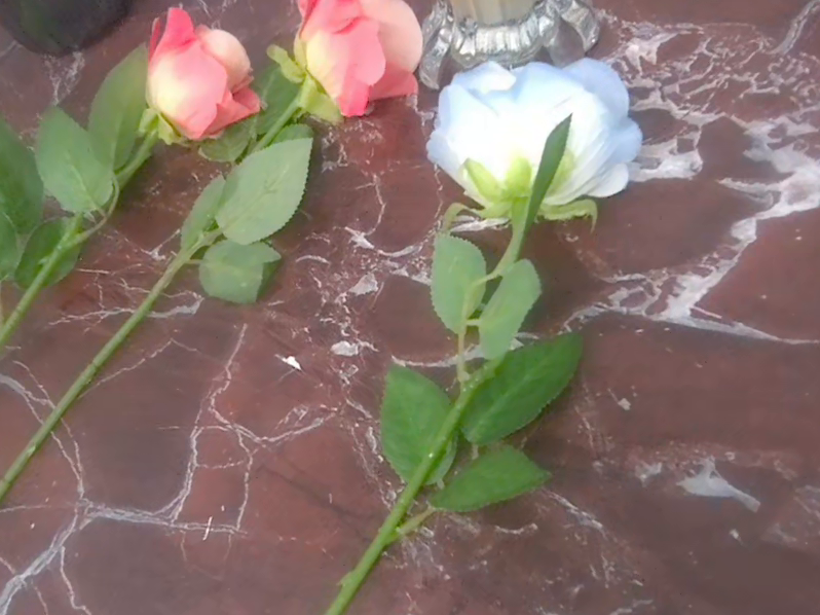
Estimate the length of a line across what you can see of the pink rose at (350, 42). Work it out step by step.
Real size: about 5.7 cm
Endpoints: (311, 75), (401, 0)
Apparent size = sqrt((401 - 311)^2 + (75 - 0)^2) = 117 px
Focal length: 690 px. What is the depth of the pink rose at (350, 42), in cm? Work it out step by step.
Distance = focal length * real size / apparent size = 690 * 5.7 / 117 = 33.6 cm
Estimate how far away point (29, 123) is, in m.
0.47
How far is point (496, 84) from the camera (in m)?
0.29
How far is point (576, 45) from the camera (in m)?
0.35
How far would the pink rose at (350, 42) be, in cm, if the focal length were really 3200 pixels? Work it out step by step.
Distance = focal length * real size / apparent size = 3200 * 5.7 / 117 = 155.9 cm
